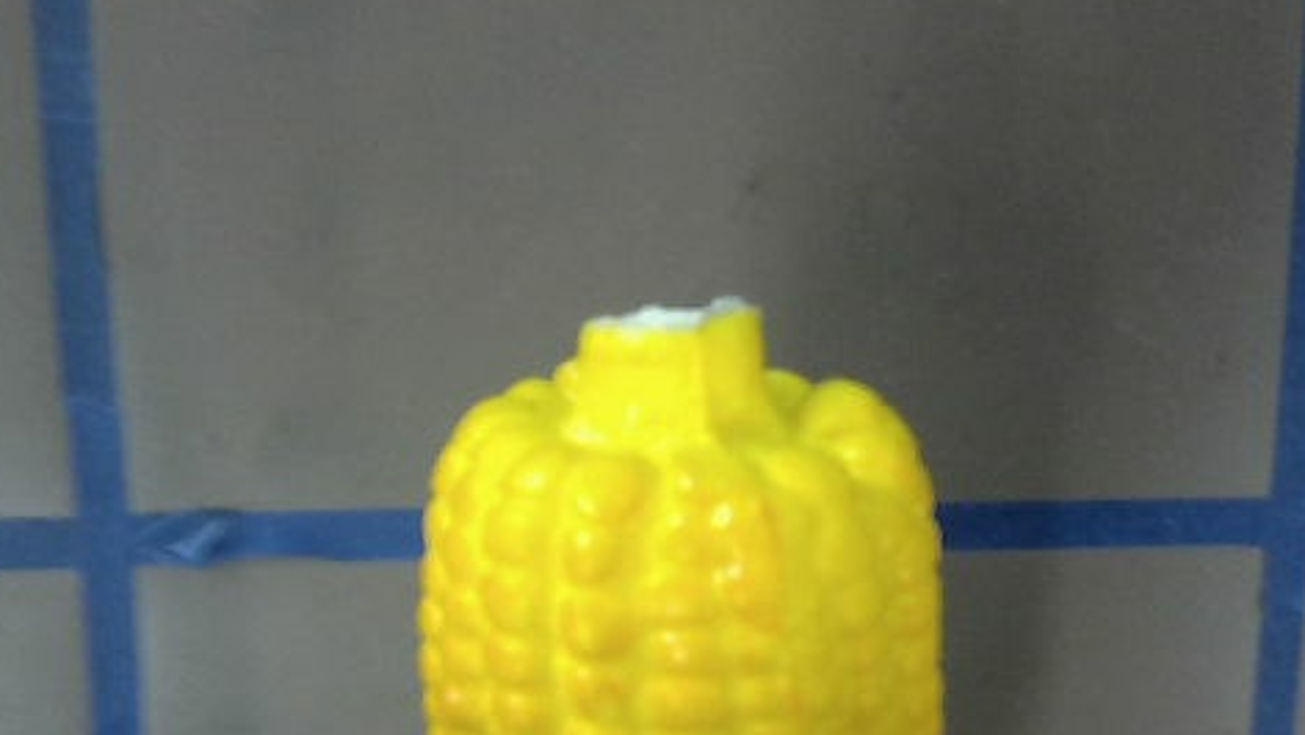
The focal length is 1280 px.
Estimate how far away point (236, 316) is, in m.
0.237
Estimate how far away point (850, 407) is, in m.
0.120
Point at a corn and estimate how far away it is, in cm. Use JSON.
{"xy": [678, 612], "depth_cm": 10.6}
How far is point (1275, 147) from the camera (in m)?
0.251
